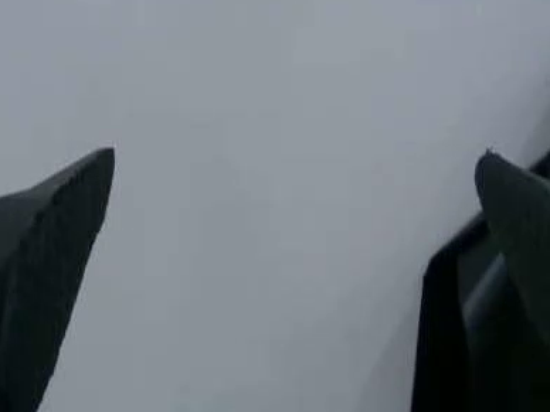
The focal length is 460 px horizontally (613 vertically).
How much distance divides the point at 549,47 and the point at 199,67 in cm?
31.4

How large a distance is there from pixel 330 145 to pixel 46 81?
0.256m

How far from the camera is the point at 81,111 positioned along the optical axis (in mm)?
396

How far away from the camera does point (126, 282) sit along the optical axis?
1.388 ft

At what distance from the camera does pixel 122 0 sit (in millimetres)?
383

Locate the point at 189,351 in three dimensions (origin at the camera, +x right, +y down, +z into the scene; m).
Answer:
(-0.081, 0.103, 0.438)

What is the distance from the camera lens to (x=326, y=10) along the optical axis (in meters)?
0.398

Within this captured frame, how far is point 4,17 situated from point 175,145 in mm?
167

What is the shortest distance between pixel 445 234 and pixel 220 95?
0.751 ft

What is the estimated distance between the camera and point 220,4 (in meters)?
0.390

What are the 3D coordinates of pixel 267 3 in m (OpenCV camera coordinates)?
(-0.007, -0.132, 0.393)

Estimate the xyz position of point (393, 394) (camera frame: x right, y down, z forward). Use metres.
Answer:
(0.113, 0.136, 0.458)

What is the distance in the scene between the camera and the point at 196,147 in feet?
1.340

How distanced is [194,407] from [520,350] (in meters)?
0.292

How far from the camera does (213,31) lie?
39.3 centimetres

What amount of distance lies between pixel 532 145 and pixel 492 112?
0.146ft

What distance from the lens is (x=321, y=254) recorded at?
0.431m

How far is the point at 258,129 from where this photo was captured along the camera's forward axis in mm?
410
